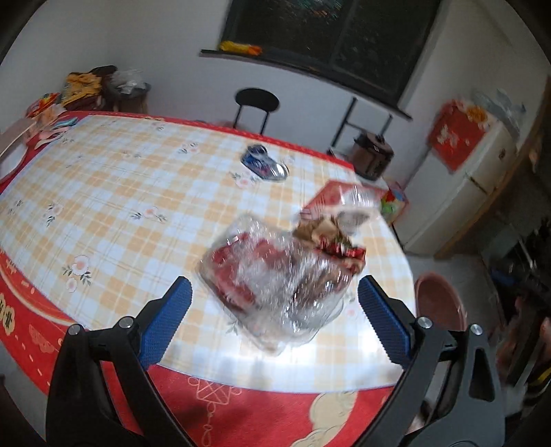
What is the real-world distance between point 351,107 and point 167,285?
149.6cm

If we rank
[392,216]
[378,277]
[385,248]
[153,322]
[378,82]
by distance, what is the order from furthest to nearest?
1. [392,216]
2. [378,82]
3. [385,248]
4. [378,277]
5. [153,322]

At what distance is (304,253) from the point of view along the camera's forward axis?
0.252 meters

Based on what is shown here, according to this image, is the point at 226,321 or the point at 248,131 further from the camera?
the point at 248,131

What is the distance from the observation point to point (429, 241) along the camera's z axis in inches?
57.73

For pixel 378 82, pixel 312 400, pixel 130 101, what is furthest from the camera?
pixel 378 82

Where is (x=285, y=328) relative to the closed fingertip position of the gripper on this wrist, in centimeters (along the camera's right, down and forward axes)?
(1.0, 8.2, 7.8)

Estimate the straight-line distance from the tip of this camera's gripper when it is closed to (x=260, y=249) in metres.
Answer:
0.130

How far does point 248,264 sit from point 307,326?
9.9cm

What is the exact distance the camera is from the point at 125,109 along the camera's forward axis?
1.018 meters

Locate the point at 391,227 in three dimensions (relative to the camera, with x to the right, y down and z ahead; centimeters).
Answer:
(106.5, 6.6, 175.7)

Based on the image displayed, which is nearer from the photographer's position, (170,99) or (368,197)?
(368,197)

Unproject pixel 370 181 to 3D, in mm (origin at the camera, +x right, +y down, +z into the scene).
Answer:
(618, -258, 1286)

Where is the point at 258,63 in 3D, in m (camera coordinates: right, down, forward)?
(-0.109, -0.961, 1.038)

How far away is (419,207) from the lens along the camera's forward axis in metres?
1.448

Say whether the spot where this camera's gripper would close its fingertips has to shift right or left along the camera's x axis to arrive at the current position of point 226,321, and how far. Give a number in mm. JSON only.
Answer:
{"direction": "left", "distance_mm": 66}

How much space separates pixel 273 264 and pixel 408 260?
5.710 ft

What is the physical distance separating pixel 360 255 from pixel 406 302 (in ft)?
0.473

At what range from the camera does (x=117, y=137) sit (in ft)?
1.499

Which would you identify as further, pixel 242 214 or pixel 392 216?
pixel 392 216

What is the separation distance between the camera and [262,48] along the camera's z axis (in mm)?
1042

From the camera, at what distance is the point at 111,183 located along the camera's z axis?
0.349 m

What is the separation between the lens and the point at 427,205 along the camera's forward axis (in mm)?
1353

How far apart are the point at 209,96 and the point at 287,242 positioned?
1.312m

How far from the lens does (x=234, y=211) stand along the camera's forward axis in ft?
1.289

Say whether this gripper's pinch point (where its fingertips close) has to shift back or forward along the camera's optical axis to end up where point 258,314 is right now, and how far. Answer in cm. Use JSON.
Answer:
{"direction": "forward", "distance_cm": 9.7}

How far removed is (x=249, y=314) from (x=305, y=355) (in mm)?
103
